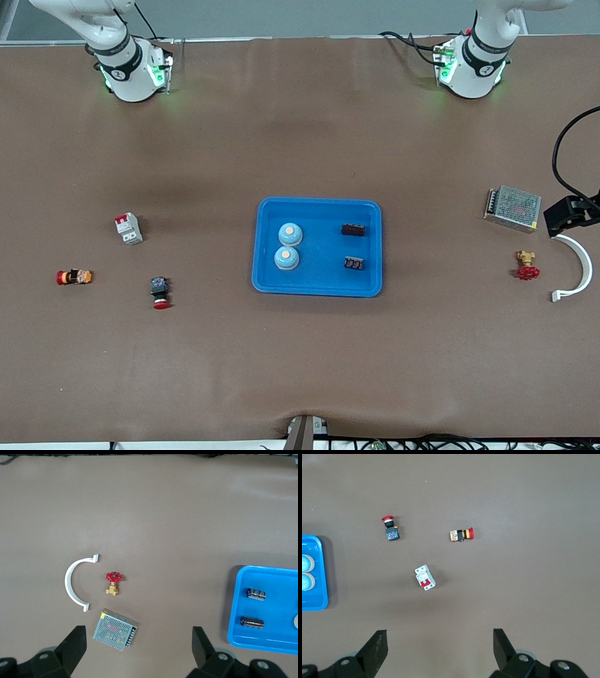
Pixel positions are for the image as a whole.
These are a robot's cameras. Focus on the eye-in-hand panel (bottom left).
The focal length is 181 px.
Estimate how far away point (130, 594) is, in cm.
61.5
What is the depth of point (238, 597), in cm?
55.2
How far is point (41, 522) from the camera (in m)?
0.614
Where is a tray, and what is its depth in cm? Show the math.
Pixel: (270, 608)
Edges: (262, 650), (269, 567)
Size in pixels = sqrt((269 - 262)**2 + (650 - 567)**2) = 83 px
Physical size ~ 26.4 cm
Depth = focal length * physical size / size in pixels = 181 * 26.4 / 83 = 57.6 cm
